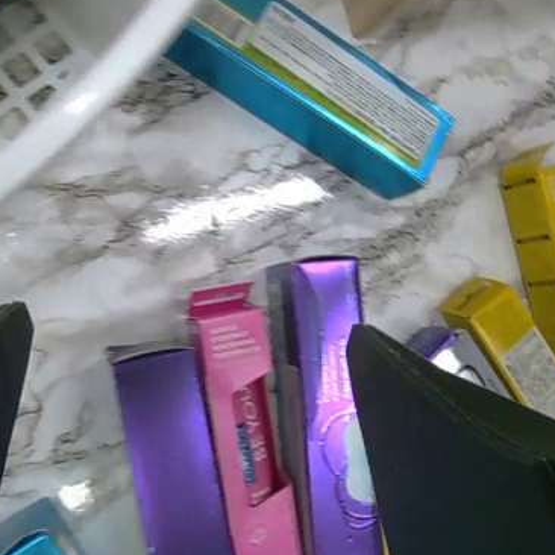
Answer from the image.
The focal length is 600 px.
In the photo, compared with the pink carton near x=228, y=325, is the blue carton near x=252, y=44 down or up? Up.
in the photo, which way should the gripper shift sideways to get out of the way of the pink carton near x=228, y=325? Left.
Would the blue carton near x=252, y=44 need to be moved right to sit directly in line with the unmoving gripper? Nope.
